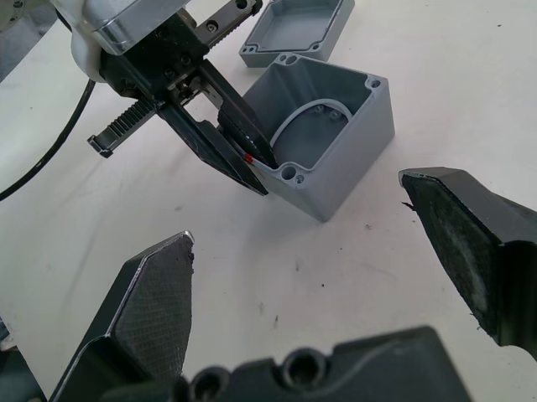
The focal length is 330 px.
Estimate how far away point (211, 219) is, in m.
0.211
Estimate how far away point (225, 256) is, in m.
0.194
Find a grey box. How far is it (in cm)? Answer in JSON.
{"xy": [341, 151], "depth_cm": 16.4}
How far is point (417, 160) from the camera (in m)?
0.182
